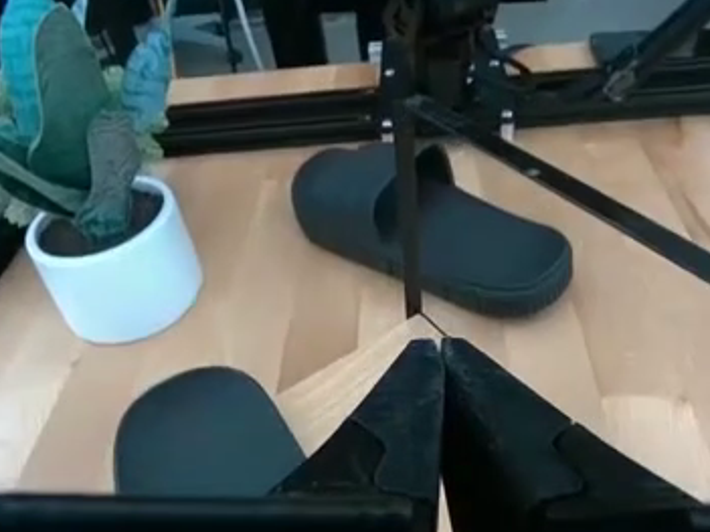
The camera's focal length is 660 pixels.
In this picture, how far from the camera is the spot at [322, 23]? 87.9 cm
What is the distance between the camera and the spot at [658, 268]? 43.8 cm
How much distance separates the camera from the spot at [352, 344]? 42.4 cm
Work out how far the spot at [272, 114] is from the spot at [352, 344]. 31.7 cm
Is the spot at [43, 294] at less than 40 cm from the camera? No
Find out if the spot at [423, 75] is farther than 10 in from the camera Yes
